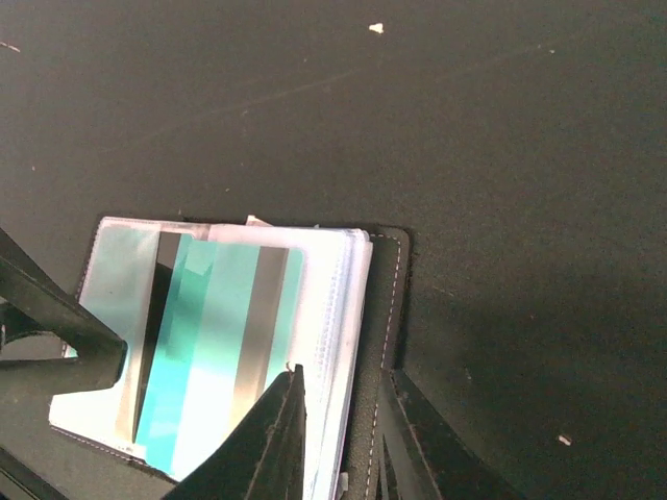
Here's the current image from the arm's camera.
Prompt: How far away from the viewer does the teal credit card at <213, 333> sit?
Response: 147 millimetres.

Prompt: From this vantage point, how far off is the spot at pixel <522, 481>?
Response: 111 millimetres.

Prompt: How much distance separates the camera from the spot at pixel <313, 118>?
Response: 166 millimetres.

